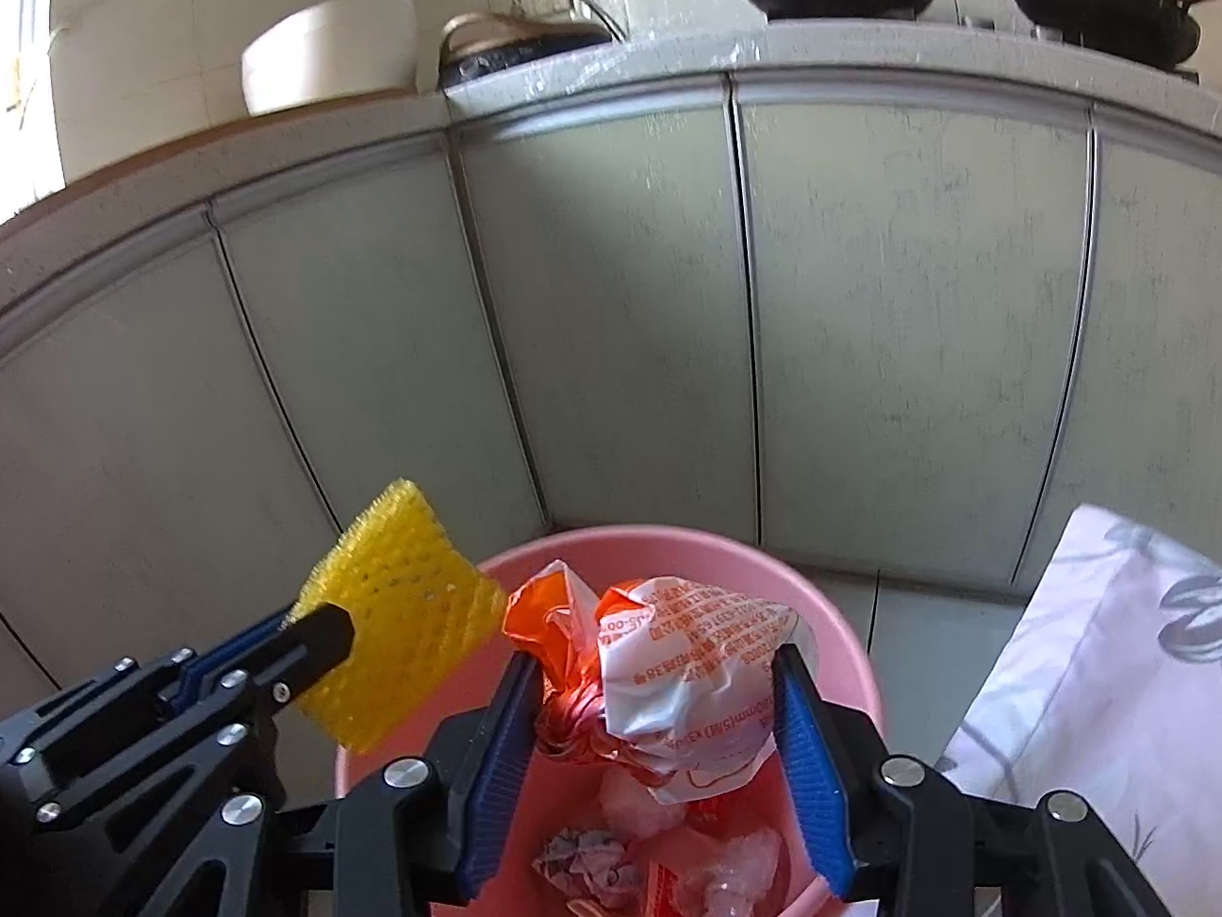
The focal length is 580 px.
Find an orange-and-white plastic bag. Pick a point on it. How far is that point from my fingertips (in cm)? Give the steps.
Where the fingertips would meet: at (659, 676), depth ≈ 12.9 cm
Orange-and-white plastic bag: at (659, 672), depth ≈ 10.4 cm
Forward = object depth - fingertip depth = 10.4 - 12.9 = -2.5 cm
Right of the fingertips ≈ 0.0 cm
Down from the fingertips ≈ -0.8 cm
Distance = sqrt(forward^2 + right^2 + down^2) = sqrt((-2.5)^2 + 0.0^2 + (-0.8)^2) = 2.6 cm
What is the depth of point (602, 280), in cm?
70.7
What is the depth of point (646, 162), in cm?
58.6
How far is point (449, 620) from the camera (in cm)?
17.8
